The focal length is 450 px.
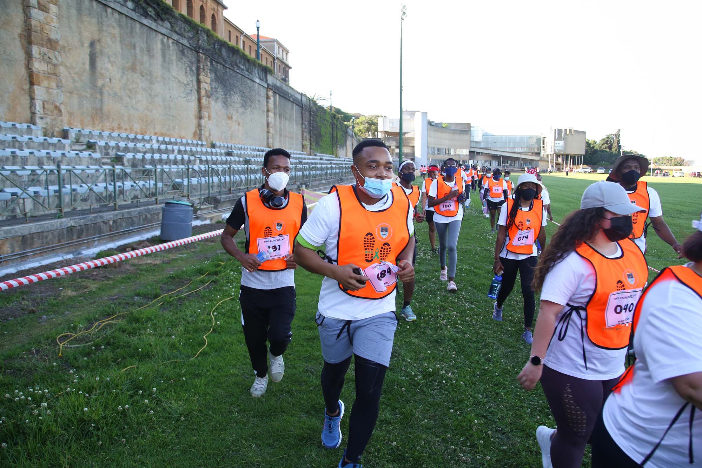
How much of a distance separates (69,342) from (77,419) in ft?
6.17

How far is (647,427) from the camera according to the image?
1.84 m

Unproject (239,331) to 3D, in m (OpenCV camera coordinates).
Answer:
(-1.40, 1.22, 5.62)

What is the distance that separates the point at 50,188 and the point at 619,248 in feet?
34.2

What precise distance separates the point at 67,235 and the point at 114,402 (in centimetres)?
673

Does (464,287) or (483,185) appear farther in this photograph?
(483,185)

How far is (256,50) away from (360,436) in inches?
3029

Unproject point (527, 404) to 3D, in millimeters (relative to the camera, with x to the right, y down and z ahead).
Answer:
(1610, 1555, 4086)

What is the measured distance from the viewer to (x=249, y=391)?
4.22 metres

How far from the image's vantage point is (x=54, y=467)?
302 cm

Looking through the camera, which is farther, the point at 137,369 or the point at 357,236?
the point at 137,369

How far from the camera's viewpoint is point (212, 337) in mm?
5289

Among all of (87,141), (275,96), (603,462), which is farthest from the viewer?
(275,96)

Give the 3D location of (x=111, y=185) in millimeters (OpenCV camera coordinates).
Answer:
(-6006, -1214, 11242)

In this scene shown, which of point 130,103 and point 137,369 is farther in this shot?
point 130,103

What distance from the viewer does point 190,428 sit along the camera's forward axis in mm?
3584

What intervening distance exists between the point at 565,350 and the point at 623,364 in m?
0.40

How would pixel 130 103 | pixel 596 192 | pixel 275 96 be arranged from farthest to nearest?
1. pixel 275 96
2. pixel 130 103
3. pixel 596 192

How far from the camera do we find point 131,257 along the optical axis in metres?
8.97

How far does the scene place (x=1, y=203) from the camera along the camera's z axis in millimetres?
8492

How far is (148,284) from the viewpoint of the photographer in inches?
294

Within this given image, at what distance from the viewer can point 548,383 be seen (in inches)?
111

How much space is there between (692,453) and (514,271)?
13.6 ft
